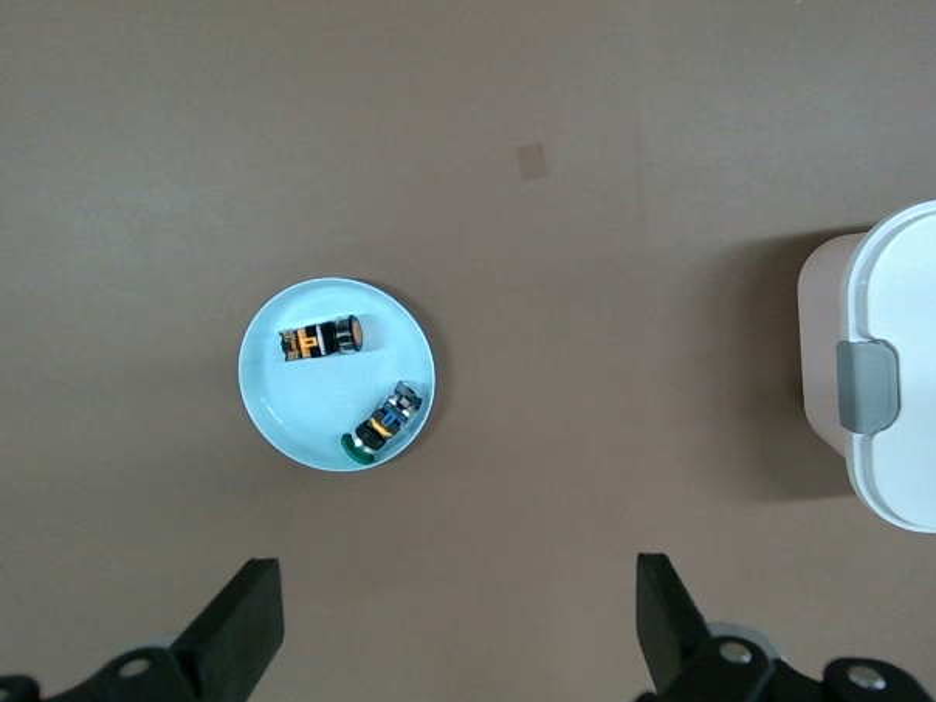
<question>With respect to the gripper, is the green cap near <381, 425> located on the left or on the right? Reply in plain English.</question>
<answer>The lateral correction needed for the green cap near <381, 425> is to the left.</answer>
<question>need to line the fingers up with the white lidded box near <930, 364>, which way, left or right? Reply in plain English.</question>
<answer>Aligning the TCP with the white lidded box near <930, 364> requires a shift to the right.</answer>
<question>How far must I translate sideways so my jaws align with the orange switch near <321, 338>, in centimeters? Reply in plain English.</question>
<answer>Measured sideways from the fingers, the position of the orange switch near <321, 338> is 15.0 centimeters to the left.</answer>
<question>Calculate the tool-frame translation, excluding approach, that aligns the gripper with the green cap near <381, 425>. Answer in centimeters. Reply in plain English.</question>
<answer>To line the gripper up with the green cap near <381, 425> in its own frame, it should move 9.8 centimeters to the left and 4.9 centimeters down.</answer>
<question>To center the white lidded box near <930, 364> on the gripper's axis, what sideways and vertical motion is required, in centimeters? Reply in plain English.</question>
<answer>Aligning the claw with the white lidded box near <930, 364> in the gripper's frame takes 30.1 centimeters to the right and 2.4 centimeters up.</answer>
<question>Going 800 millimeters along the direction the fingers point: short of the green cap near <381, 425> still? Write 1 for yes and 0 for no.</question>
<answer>0</answer>
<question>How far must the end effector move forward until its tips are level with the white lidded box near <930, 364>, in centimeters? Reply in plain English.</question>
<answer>To be level with the white lidded box near <930, 364>, the gripper must still advance 24.3 centimeters.</answer>
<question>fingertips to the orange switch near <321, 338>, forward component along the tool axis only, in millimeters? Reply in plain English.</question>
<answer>The forward offset of the orange switch near <321, 338> from the gripper's fingertips along the tool axis is 373 millimeters.</answer>
